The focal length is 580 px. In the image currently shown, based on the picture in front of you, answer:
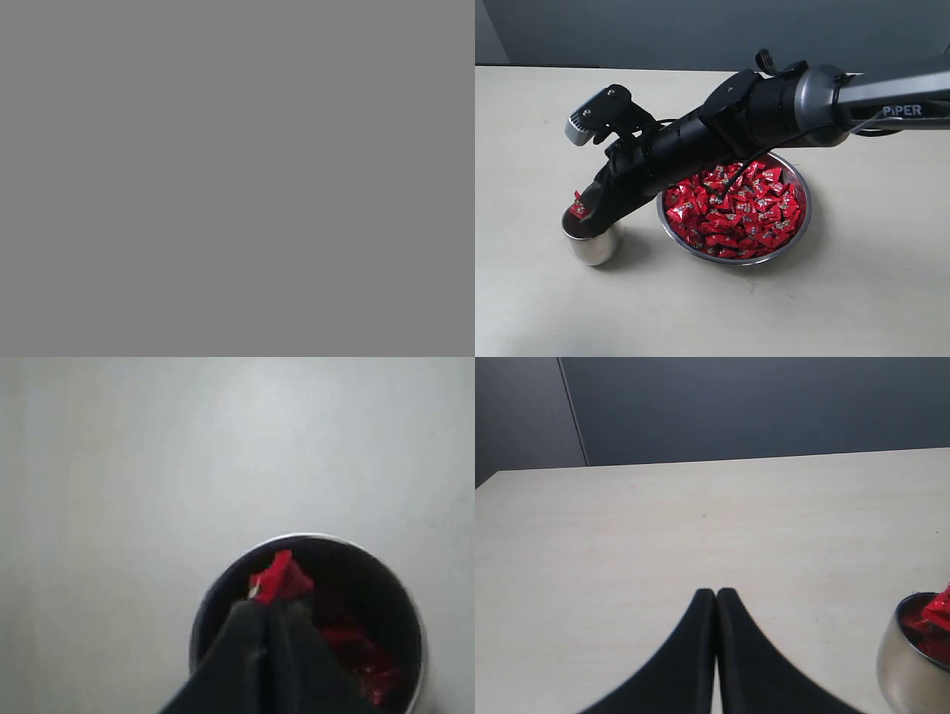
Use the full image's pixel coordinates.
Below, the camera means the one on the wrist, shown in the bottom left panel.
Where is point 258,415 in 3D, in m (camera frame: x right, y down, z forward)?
(0.011, -0.064, 0.302)

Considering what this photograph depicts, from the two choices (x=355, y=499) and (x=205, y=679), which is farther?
(x=355, y=499)

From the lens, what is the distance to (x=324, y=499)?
27.1 centimetres

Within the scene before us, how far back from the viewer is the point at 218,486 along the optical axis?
0.289 m

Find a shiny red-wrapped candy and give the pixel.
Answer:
(279, 578)

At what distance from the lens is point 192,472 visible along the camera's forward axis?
0.296 metres

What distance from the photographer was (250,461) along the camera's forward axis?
0.290 metres

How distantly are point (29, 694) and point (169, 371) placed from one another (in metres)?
0.182

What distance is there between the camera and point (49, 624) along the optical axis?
27.8cm

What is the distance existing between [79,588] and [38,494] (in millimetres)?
64

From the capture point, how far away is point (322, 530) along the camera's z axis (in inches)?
10.42

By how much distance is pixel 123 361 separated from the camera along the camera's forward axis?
13.50 inches

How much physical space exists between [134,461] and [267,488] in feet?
0.250

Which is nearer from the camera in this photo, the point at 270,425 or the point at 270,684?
the point at 270,684

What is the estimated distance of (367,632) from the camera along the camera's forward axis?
0.662ft

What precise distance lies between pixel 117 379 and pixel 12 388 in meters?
0.068

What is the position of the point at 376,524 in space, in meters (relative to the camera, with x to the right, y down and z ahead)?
(0.063, -0.005, 0.259)

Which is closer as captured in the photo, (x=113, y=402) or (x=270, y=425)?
(x=270, y=425)
